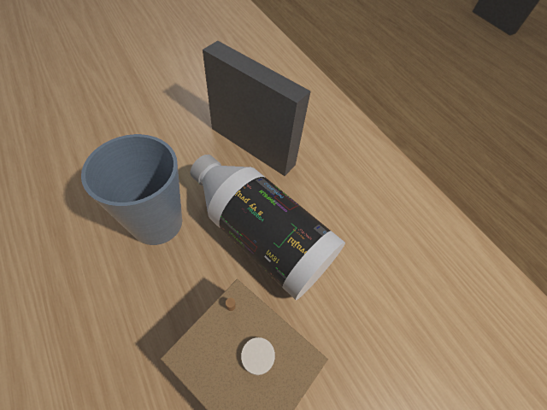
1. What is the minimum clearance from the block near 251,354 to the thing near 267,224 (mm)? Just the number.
26
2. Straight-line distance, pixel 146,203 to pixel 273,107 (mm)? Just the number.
148
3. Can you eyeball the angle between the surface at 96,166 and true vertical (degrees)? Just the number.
7
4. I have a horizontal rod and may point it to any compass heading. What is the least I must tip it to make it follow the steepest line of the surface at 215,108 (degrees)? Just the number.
90
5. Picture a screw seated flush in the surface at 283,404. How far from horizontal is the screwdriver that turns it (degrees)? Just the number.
90
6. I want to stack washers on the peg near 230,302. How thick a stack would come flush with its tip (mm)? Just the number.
10
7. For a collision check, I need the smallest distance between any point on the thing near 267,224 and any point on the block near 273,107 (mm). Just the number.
41
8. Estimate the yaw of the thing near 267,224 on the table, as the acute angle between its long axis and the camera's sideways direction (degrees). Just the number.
44
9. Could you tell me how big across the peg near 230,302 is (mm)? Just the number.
7
